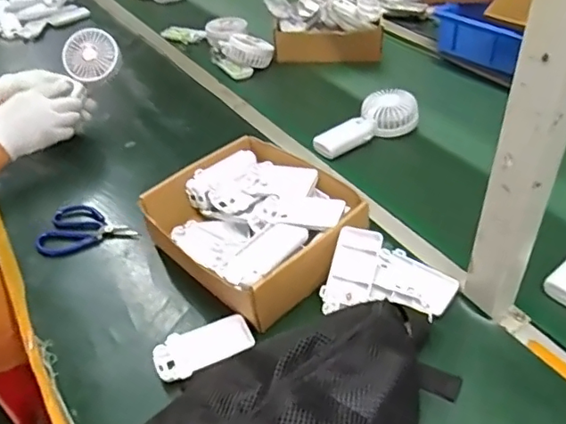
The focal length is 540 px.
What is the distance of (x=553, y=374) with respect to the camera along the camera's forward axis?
497 millimetres

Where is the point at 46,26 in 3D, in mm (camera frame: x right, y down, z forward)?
(-550, -433, 1268)

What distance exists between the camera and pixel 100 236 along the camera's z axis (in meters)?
0.694

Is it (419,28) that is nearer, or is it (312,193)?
(312,193)

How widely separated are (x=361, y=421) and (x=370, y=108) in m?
0.534

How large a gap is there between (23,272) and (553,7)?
63.8 centimetres

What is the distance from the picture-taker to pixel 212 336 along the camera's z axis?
1.800ft

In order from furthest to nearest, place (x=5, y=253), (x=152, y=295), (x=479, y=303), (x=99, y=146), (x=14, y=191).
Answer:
(x=99, y=146) > (x=14, y=191) > (x=5, y=253) > (x=152, y=295) > (x=479, y=303)

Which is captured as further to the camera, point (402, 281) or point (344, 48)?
point (344, 48)

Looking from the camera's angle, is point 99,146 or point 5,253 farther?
point 99,146

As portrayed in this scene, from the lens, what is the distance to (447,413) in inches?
18.53

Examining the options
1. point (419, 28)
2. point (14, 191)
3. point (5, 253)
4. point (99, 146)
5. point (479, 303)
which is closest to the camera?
point (479, 303)

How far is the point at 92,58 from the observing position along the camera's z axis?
0.855 metres

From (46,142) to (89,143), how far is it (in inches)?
4.02

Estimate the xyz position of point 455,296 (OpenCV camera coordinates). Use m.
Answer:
(0.180, 0.088, 0.561)

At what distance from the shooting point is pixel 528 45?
392 millimetres

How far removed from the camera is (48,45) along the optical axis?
1.262 metres

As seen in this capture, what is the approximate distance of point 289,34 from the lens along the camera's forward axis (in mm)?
1022

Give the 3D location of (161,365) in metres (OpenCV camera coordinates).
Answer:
(-0.118, 0.149, 0.526)

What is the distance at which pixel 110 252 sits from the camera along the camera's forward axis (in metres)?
0.674

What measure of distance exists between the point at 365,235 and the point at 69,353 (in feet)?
1.080

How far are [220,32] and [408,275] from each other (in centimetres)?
75.9

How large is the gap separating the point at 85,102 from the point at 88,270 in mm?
334
